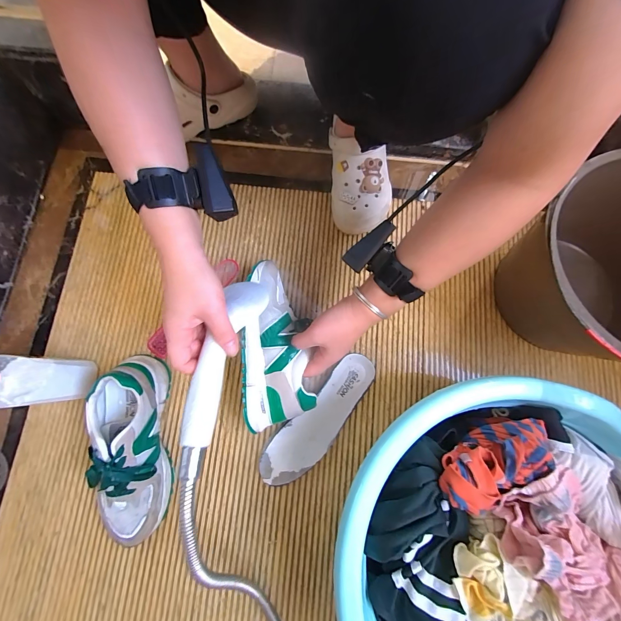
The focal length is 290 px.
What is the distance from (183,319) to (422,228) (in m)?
0.261

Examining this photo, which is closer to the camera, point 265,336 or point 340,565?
point 340,565

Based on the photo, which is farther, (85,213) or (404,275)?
(85,213)

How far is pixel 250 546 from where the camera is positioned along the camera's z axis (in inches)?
16.27

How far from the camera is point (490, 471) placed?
11.04 inches

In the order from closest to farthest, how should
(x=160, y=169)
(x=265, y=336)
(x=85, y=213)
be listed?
(x=160, y=169) < (x=265, y=336) < (x=85, y=213)

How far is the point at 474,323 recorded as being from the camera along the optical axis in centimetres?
49.5

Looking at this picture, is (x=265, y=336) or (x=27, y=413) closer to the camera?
(x=265, y=336)

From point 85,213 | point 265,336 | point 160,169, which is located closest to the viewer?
point 160,169

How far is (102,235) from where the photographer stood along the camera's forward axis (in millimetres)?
522

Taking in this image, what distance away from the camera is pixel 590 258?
487mm

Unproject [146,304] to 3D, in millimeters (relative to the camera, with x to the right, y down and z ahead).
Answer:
(-277, -10, 495)

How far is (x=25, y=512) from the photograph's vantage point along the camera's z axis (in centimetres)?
41.7

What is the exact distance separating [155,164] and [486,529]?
49.6cm

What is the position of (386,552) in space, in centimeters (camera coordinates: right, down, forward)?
(7.4, 23.6, 28.5)

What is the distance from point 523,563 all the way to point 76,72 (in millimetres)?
583

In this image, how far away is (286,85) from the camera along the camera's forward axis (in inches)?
23.87

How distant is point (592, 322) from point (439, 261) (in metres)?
0.182

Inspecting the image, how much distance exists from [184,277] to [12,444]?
0.447 metres

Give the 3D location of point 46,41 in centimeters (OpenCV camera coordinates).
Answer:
(-41.6, -42.4, 46.0)

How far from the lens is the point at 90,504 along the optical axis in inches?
16.78

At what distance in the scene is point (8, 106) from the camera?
0.482 meters

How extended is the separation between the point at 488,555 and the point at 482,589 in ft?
0.097
